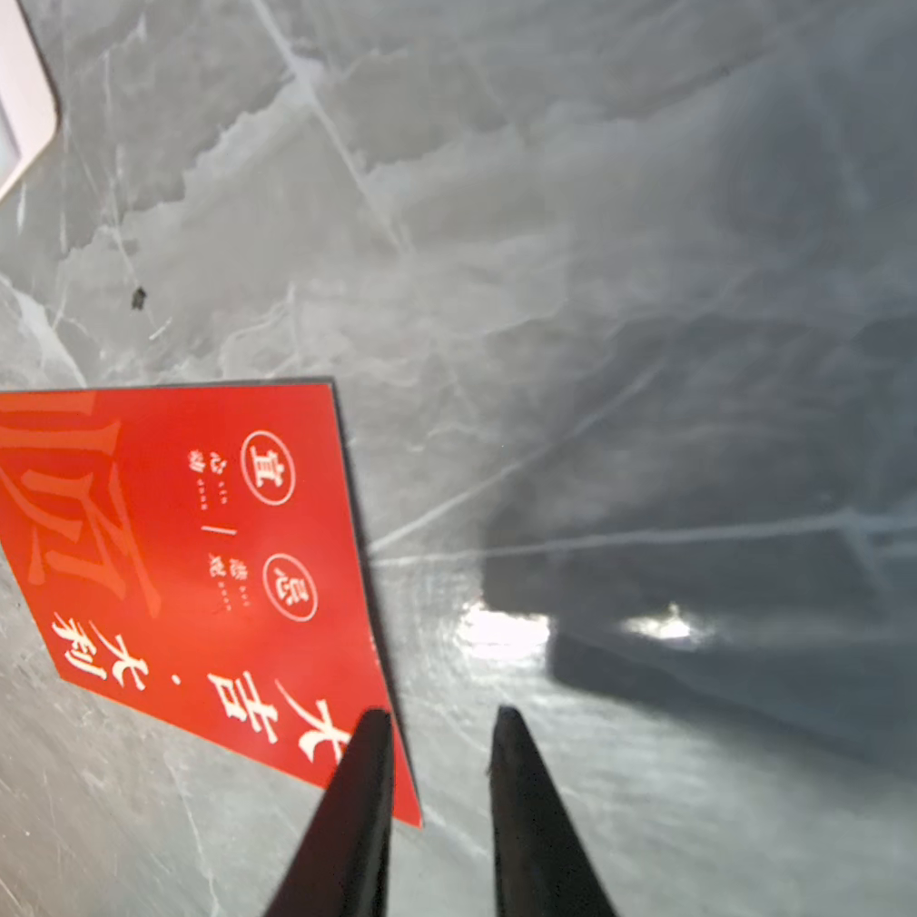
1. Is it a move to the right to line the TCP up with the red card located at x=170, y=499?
No.
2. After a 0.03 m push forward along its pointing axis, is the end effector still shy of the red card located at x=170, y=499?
Yes.
